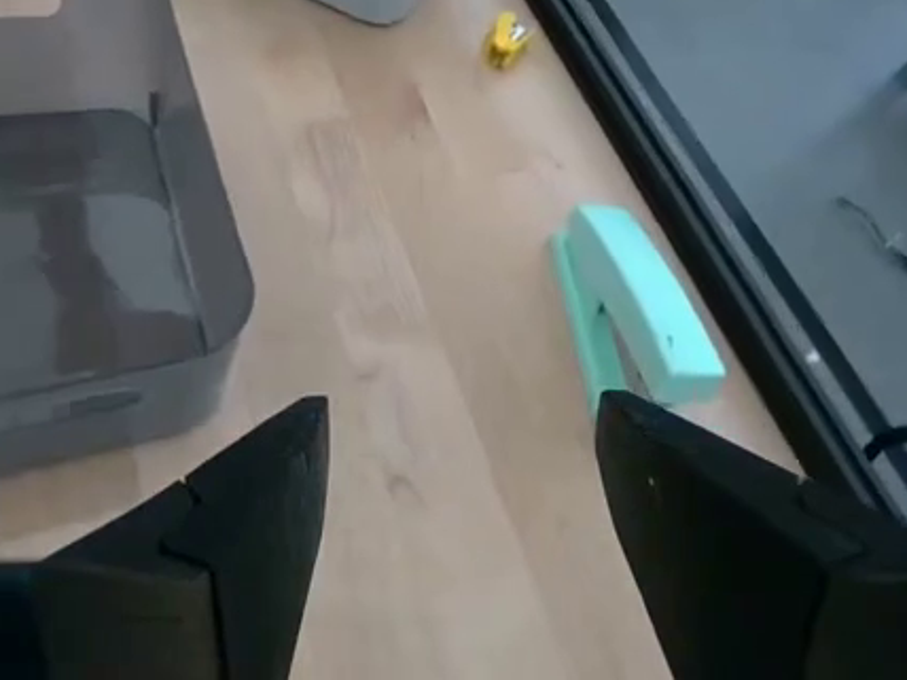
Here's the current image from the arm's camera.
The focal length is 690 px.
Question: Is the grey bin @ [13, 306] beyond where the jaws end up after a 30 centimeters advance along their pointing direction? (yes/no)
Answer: no

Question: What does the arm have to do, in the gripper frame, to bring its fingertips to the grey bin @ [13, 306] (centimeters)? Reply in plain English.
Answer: Move the gripper 16.9 centimeters left, 4.4 centimeters down and 16.7 centimeters forward.

